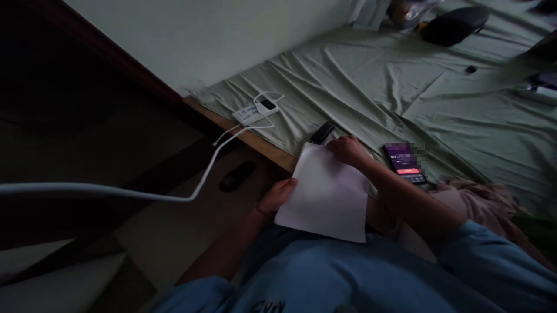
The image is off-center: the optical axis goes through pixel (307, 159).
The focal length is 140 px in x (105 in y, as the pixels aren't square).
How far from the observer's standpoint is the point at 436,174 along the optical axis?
402 millimetres

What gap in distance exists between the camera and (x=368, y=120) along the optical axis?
0.48 meters

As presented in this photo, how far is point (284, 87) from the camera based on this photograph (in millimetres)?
550

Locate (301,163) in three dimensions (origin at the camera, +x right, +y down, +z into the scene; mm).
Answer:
(-16, 17, 388)

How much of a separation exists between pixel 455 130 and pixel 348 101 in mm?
391

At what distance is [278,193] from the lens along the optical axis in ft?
1.10

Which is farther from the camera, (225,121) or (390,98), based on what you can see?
(390,98)

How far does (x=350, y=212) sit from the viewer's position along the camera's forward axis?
31.7 cm

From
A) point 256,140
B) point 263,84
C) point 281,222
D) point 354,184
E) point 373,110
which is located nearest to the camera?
point 281,222

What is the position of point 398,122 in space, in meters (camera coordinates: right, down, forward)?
(0.323, -0.165, 0.479)

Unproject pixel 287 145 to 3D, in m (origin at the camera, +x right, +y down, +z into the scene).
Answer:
(-0.063, -0.054, 0.431)

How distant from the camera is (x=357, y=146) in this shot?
1.119 feet

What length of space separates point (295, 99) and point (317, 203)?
0.48 m

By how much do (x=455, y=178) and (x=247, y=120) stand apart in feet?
2.19

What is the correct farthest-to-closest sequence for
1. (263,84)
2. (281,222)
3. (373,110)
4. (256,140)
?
(263,84) > (373,110) > (256,140) > (281,222)

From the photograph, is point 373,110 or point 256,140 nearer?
point 256,140

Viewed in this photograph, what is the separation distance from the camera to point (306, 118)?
0.48 metres

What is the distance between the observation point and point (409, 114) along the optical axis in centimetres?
49.2

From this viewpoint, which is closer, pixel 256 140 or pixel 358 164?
pixel 358 164

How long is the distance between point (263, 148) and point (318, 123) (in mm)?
217

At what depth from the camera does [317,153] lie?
1.296 feet

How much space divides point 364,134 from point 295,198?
0.34 meters

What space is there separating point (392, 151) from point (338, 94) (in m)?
0.35
